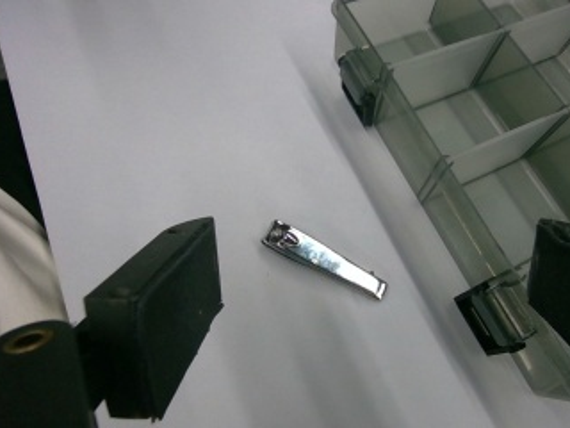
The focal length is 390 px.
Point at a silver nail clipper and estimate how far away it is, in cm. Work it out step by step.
Pixel: (323, 259)
Edges: (270, 231), (383, 294)
Size in the image = √((383 - 270)² + (294 - 231)²) = 129 px
Actual size ≈ 5.6 cm
Distance from the camera = focal length · actual size / size in the image = 390 · 5.6 / 129 = 16.9 cm
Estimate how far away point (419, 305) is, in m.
0.169
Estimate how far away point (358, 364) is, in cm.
15.9
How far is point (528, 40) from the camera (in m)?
0.195
